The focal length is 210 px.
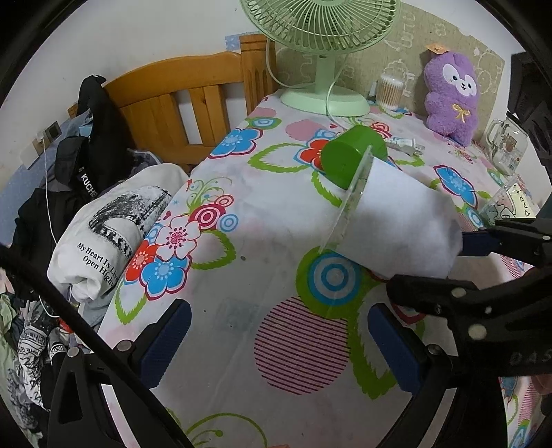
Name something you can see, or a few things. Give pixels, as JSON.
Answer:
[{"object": "green fan", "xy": [324, 41]}]

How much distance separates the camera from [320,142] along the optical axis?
24.4 centimetres

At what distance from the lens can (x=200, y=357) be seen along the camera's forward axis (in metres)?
0.110

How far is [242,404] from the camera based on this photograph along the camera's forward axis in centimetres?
9.4

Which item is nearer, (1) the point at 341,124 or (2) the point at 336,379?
(2) the point at 336,379

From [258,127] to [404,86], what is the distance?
37.6 cm

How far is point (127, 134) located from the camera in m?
0.559

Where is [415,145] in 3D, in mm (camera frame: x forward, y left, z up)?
(225, -188, 130)

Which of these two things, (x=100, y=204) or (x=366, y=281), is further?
(x=100, y=204)

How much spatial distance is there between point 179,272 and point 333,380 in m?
0.128

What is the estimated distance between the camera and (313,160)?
22.0 centimetres

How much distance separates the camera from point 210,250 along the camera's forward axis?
0.510ft

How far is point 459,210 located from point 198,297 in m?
0.275

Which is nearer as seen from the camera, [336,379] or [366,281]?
[336,379]

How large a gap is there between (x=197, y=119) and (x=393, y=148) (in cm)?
52.3

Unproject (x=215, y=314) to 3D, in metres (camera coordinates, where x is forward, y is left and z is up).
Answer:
(0.127, 0.041, -0.048)

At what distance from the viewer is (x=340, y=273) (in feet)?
0.467

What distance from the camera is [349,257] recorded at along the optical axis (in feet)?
0.448
